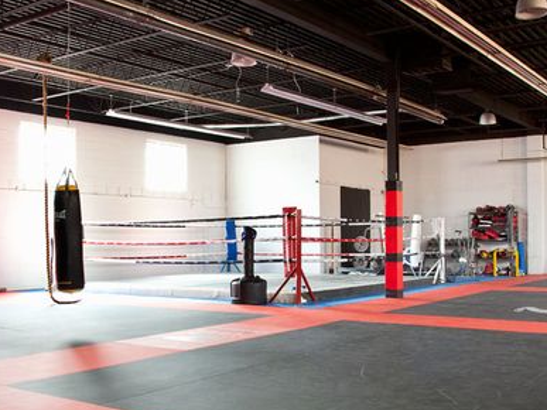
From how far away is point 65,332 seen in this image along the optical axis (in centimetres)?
728

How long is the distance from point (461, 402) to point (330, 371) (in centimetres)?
125

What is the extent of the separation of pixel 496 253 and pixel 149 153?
32.8 ft

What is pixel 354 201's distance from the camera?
1998 centimetres

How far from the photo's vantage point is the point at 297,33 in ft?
36.2

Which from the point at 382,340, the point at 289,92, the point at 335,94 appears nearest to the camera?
the point at 382,340

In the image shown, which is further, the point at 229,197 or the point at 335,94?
the point at 229,197

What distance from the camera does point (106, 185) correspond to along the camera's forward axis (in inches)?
621

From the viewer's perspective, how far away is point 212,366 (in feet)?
17.5

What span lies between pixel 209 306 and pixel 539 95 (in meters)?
10.4

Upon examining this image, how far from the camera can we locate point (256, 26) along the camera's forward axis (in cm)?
1052

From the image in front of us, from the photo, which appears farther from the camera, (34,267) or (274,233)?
(274,233)

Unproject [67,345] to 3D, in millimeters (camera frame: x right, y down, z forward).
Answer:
(-2079, 1415, 6419)

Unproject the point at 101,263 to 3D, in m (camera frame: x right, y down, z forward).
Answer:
(-4.18, 1.42, 15.61)

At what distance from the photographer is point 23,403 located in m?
4.13

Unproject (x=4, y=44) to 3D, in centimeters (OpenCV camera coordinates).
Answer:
(-466, -277, 1130)

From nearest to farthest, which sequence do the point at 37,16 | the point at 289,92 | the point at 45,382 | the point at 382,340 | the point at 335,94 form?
the point at 45,382 → the point at 382,340 → the point at 37,16 → the point at 289,92 → the point at 335,94

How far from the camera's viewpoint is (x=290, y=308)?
9758 mm

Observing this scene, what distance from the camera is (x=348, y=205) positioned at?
19687 mm

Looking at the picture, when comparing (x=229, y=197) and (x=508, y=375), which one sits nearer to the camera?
(x=508, y=375)

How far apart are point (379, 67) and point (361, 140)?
17.3 feet

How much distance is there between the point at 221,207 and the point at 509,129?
8781 millimetres

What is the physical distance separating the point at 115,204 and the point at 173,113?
3105mm
